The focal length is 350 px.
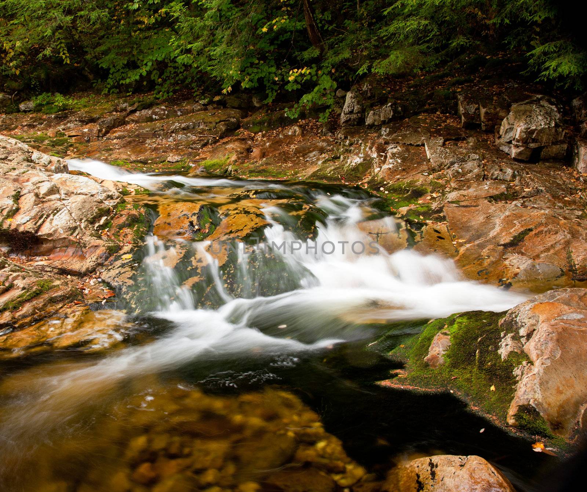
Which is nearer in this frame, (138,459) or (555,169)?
(138,459)

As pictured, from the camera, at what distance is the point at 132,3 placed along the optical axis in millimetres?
13445

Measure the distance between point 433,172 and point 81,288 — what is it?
23.6 ft

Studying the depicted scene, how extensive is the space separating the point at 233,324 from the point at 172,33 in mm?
12812

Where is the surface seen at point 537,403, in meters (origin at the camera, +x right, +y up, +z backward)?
(1.66, -1.07, -2.38)

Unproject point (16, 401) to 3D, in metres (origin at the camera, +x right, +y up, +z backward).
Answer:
(-2.57, -1.44, -3.25)

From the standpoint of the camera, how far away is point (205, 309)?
5375 mm

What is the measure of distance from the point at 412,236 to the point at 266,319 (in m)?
3.26

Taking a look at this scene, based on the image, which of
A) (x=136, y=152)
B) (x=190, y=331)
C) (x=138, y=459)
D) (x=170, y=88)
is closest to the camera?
(x=138, y=459)

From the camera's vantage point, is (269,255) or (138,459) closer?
(138,459)

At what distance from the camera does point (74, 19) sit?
14.2 meters

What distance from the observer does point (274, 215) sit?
6867mm

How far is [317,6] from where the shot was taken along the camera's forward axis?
37.9ft

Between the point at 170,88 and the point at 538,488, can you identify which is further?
the point at 170,88

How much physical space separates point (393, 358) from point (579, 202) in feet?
17.5

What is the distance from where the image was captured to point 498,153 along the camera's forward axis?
7.71 m

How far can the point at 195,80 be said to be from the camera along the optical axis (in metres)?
13.9

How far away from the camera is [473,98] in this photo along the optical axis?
8.62m

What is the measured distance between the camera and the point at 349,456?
8.18 ft

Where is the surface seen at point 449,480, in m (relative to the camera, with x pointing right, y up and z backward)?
(0.88, -1.33, -1.98)

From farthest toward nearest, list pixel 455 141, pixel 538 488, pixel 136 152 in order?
pixel 136 152 → pixel 455 141 → pixel 538 488

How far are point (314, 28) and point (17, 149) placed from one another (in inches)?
329

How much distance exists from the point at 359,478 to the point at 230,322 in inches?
124
